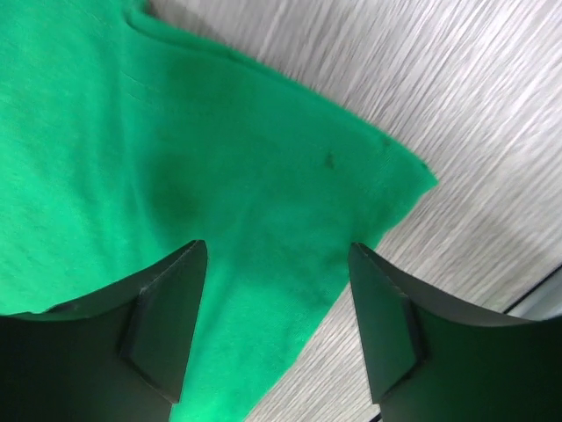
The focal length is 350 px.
Point (443, 386) — depth? It's roughly 6.5 centimeters from the lens.
Point (528, 146) — depth? It's roughly 12.9 centimeters from the lens.
Point (465, 250) — depth? It's roughly 15.2 centimeters from the lens.
Point (22, 98) — depth? It's roughly 14.8 centimeters from the lens.
